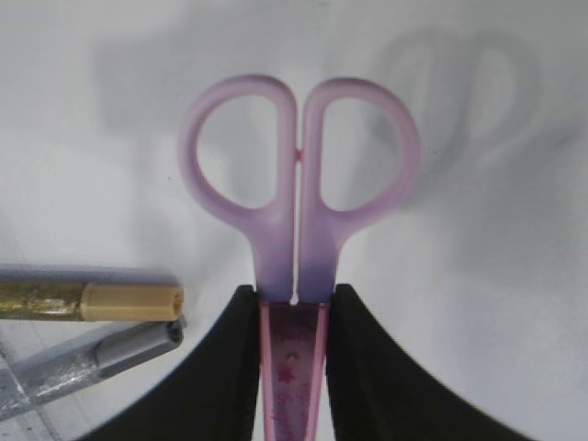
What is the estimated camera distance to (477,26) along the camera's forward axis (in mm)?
132

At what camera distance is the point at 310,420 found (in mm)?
128

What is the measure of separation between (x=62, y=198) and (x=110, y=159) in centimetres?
2.4

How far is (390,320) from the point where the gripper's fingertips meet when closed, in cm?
5.8

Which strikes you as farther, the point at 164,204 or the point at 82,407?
the point at 82,407

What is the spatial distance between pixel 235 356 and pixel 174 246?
8.6 cm

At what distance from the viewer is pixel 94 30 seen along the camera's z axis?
5.53 inches

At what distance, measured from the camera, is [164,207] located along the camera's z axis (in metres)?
0.157

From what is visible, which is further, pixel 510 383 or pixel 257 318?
pixel 510 383

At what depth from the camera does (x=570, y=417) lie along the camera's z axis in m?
0.171

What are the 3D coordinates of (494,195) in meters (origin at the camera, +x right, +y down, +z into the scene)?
(0.064, -0.003, 0.147)

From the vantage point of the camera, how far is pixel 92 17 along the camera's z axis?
0.139 metres

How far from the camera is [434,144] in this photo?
143 millimetres

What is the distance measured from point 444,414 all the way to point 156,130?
120 millimetres

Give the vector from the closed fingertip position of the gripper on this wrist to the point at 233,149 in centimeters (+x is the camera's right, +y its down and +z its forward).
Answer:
(-1.9, -4.3, 2.8)

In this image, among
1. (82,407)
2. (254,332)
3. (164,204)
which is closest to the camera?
(254,332)

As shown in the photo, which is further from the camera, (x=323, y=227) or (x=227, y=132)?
(x=227, y=132)

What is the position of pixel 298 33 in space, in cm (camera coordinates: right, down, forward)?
(0.1, -5.1, 13.6)

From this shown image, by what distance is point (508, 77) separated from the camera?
0.446ft

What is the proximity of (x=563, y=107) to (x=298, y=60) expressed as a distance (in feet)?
0.267

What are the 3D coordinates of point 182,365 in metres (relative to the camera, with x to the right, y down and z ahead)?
(-0.020, 0.029, 0.081)

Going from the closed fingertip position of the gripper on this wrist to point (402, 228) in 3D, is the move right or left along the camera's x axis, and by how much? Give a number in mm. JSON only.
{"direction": "right", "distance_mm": 37}

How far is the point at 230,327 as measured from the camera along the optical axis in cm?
9.3

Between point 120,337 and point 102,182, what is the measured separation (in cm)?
5.8

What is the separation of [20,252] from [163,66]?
89 mm

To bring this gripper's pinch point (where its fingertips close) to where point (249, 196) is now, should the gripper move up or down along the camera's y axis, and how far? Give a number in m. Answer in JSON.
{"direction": "up", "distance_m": 0.028}

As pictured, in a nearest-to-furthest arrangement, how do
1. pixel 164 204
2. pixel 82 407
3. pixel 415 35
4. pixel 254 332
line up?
pixel 254 332 → pixel 415 35 → pixel 164 204 → pixel 82 407
